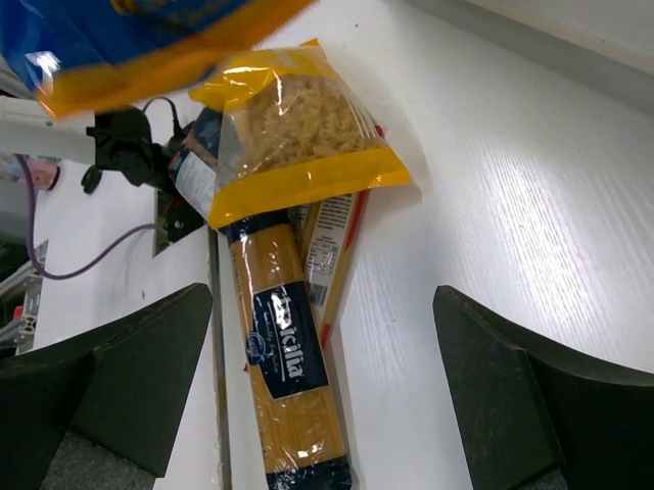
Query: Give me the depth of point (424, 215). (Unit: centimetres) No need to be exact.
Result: 38 cm
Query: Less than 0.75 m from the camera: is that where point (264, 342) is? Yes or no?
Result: yes
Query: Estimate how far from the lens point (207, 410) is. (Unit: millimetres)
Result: 461 mm
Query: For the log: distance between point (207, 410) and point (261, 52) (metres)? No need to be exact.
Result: 0.42 m
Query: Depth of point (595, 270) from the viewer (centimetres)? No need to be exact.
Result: 29 cm
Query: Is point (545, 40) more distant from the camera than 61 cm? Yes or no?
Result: no
